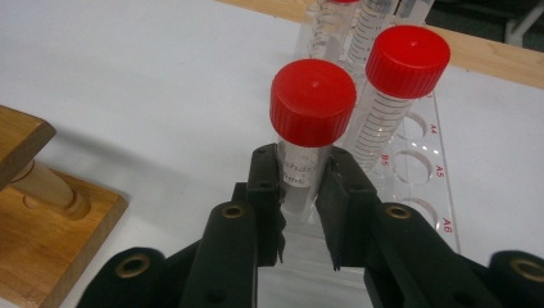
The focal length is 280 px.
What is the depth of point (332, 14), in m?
0.098
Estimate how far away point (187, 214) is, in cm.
18.2
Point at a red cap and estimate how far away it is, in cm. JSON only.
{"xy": [312, 95], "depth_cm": 5.5}
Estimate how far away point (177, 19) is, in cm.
29.6
